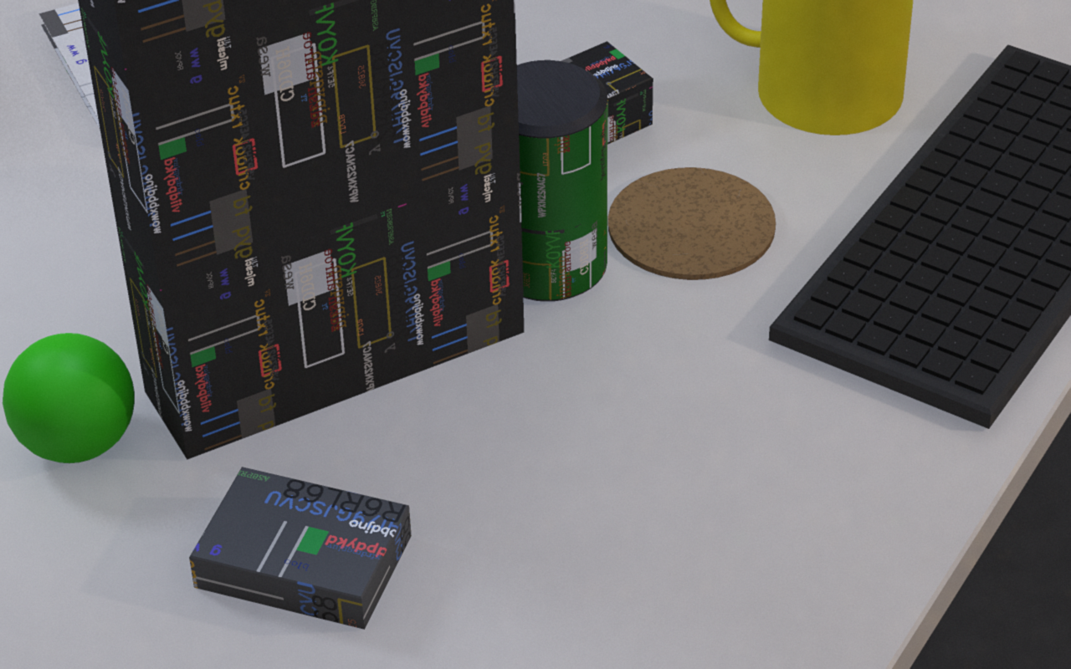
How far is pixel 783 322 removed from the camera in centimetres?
133.9

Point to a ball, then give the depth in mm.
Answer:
(69, 398), 1245 mm

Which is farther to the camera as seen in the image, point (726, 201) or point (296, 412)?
point (726, 201)

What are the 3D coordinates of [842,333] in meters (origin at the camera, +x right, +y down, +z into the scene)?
(0.164, -0.001, 1.328)

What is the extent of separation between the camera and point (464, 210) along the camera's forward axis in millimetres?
1279

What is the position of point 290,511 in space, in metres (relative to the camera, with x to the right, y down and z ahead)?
(-0.121, 0.087, 1.229)

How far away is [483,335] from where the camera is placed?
4.403 feet

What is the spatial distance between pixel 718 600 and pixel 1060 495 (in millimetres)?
1289

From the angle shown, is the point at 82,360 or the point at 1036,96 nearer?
the point at 82,360

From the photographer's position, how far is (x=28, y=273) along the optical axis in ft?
4.597

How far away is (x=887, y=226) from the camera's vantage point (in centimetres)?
139.5

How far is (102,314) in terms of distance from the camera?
1.375 metres

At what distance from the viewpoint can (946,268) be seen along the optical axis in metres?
1.365

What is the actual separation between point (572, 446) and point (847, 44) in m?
0.311

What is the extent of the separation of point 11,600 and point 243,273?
19.6 cm

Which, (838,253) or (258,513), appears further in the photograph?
(838,253)

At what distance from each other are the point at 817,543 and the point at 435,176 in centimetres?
26.5

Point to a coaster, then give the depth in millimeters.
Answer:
(691, 223), 1417 millimeters

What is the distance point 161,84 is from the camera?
1.136 m
